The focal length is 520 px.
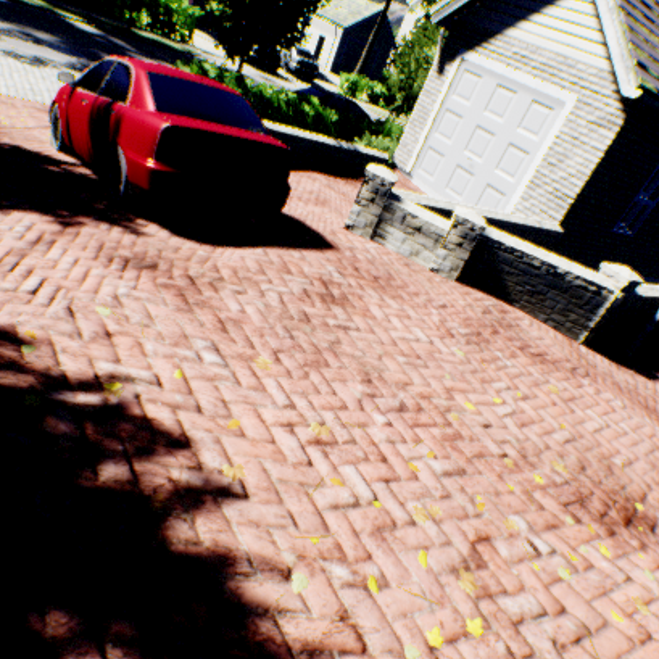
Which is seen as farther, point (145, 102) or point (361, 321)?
point (145, 102)

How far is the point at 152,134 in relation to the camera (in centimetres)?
537

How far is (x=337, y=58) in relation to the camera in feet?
140

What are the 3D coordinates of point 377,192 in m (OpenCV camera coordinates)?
(0.66, -1.89, 7.17)

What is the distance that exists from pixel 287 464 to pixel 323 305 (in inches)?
90.3

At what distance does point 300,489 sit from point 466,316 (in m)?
3.89

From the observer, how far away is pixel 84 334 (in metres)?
3.66

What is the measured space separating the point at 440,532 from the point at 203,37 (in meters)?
35.9

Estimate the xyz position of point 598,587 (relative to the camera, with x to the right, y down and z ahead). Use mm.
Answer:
(1808, 1739, 3433)

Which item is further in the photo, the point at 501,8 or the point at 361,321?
the point at 501,8

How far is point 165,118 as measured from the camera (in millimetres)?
5440

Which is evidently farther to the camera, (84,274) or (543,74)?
(543,74)

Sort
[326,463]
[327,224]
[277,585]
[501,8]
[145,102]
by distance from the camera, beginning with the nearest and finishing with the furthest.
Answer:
[277,585]
[326,463]
[145,102]
[327,224]
[501,8]

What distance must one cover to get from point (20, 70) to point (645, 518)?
16.3 metres

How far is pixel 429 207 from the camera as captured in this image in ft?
26.3

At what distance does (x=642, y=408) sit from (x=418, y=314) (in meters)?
3.16

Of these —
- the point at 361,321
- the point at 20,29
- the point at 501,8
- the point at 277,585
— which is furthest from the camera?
the point at 20,29

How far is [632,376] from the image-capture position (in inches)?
290

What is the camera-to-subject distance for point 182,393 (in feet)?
11.5

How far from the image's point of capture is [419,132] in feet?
43.2

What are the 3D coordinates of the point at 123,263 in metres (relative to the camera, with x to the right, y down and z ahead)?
(-1.90, -0.60, 4.74)

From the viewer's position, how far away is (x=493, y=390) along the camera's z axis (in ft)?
16.7

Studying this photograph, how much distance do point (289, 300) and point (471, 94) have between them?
30.4 ft
